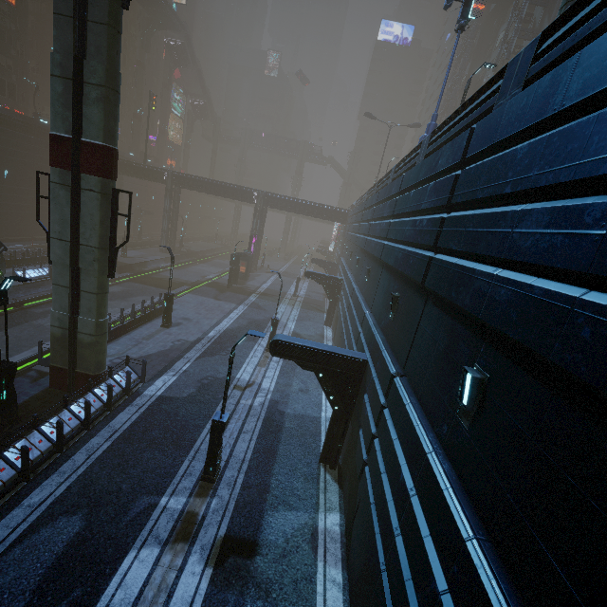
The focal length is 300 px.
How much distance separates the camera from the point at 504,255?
4.30 meters

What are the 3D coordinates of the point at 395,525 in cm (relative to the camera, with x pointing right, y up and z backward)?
(177, -430, -587)

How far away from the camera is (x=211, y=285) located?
3516cm

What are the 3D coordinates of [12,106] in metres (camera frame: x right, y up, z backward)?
(-41.90, 28.37, -43.75)

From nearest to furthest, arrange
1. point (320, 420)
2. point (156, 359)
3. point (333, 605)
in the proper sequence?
point (333, 605) → point (320, 420) → point (156, 359)

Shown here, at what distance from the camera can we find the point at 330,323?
29.4 m

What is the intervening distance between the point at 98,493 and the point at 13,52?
198ft

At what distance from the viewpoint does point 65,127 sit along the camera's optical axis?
34.3 feet

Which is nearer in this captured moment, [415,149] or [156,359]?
[415,149]

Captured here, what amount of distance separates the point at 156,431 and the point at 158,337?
9056mm

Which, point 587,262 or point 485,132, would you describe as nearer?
point 587,262

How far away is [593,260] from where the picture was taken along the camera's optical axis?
289cm

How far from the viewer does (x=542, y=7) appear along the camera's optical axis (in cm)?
3172

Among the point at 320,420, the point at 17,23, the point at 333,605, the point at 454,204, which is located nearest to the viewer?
the point at 454,204

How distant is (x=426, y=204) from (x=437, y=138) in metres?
3.99

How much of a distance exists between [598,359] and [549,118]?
3356 millimetres

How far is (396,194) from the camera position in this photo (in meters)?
13.0

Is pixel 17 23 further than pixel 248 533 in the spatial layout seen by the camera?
Yes

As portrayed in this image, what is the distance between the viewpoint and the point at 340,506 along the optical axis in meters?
10.6

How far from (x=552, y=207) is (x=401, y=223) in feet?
24.2

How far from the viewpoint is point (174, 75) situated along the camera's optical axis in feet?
255

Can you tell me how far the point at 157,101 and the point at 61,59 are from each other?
86579 mm

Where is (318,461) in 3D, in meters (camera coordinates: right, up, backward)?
(0.60, -6.49, -12.47)
